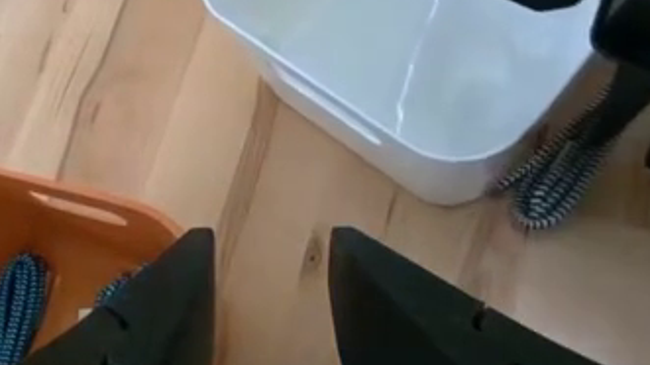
Please tell me the depth of pixel (85, 299) as seen from the camera. Tell me briefly. Approximately 29.2 cm.
Please tell me the depth of pixel (595, 314) as seen from the camera. Tell me briefly. Approximately 26.9 cm.
Please tell me the depth of pixel (588, 6) as seen from the camera. Tell me briefly. Approximately 30.6 cm.
Please tell me the depth of pixel (91, 136) as seen from the camera. Tell me briefly. Approximately 32.7 cm.
Please tell me the depth of pixel (645, 205) as seen from the camera. Tell me briefly. Approximately 28.0 cm.
Please tell me the depth of pixel (148, 146) as seen from the camera. Tell me briefly. Approximately 32.0 cm.
Need depth of pixel (242, 330) from the camera. Tell me briefly. That's 28.4 cm.
Find the distance between pixel (595, 314) and pixel (85, 299). Tell me briefly. Roughly 21.7 cm.
